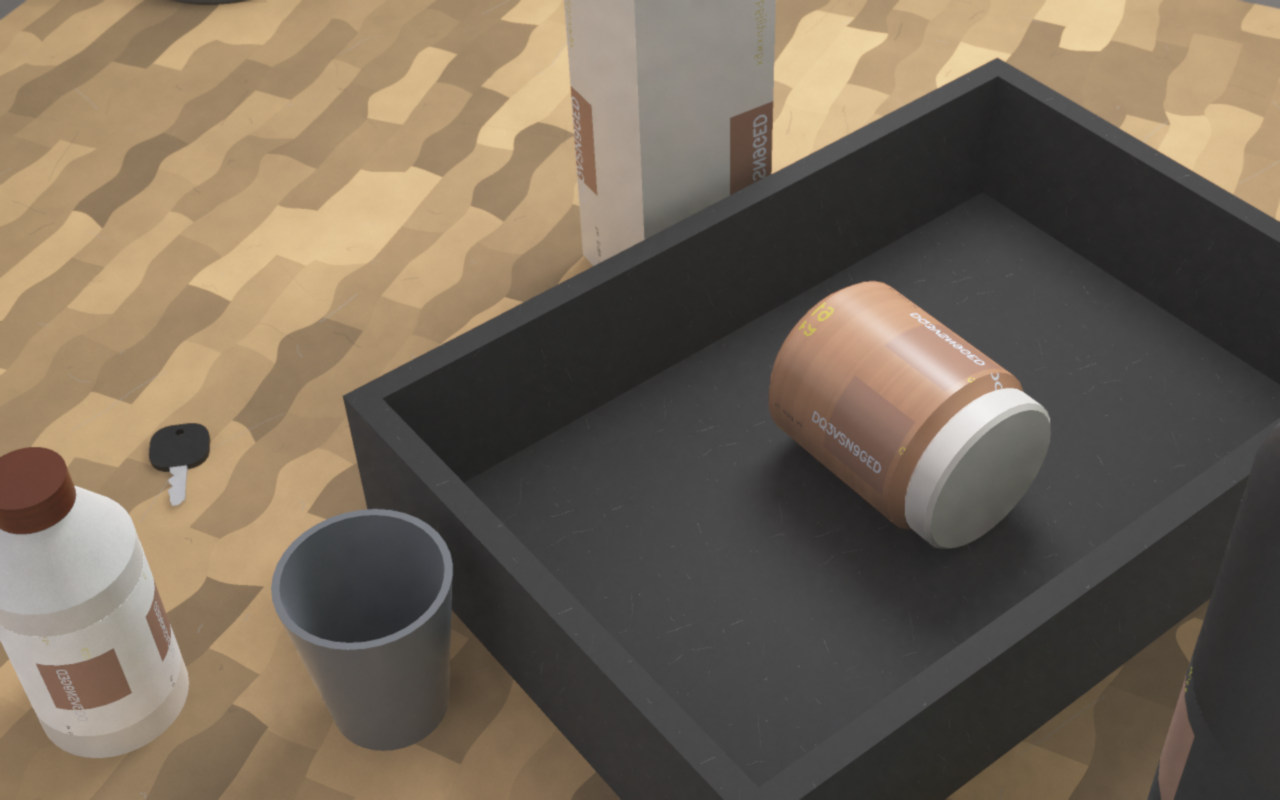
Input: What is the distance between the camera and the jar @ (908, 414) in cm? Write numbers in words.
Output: sixty-nine centimetres
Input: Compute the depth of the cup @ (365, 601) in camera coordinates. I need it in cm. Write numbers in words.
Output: sixty-eight centimetres
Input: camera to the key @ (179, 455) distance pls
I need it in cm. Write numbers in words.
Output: seventy-eight centimetres
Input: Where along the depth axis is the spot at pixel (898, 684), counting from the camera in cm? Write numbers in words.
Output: sixty-eight centimetres
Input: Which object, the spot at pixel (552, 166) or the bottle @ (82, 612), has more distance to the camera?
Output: the spot at pixel (552, 166)
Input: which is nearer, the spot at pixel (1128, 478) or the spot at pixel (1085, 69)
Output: the spot at pixel (1128, 478)
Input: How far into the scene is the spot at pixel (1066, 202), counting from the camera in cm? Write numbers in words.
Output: eighty-five centimetres
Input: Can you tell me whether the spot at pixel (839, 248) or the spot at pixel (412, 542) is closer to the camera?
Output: the spot at pixel (412, 542)
